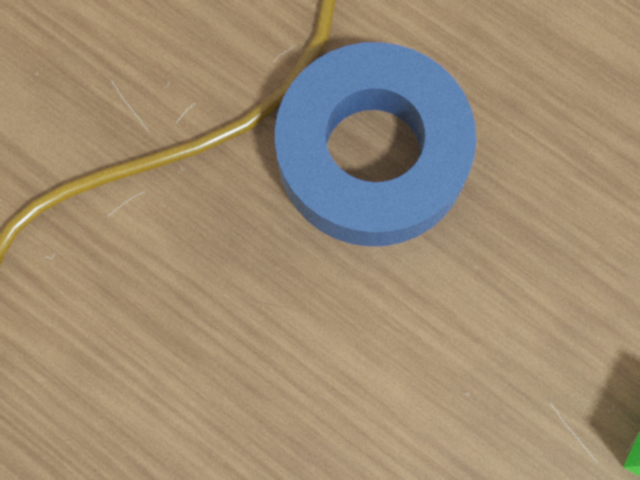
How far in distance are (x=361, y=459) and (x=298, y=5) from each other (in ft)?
0.518

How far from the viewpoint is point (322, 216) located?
312 millimetres

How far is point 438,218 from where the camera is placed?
0.324 meters

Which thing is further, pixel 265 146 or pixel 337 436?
pixel 265 146

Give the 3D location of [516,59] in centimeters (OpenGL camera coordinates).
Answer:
(6.8, 6.3, -34.5)

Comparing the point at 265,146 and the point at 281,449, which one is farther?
the point at 265,146

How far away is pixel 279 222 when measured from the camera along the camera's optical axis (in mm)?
331

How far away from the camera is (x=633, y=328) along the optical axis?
0.321 meters

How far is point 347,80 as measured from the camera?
323mm

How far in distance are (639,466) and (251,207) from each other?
0.146 metres

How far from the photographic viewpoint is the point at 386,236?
12.45 inches

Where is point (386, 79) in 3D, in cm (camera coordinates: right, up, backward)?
(2.2, 5.2, -32.3)

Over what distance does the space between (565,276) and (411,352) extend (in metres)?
0.057

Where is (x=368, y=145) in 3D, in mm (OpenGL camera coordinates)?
(16, 32, -338)

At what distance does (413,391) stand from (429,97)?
95 millimetres

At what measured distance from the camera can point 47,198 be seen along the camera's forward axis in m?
0.329

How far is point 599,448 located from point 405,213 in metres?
0.096

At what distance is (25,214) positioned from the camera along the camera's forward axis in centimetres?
32.7

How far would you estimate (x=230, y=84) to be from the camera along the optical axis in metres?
0.343

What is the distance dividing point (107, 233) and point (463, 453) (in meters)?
0.136
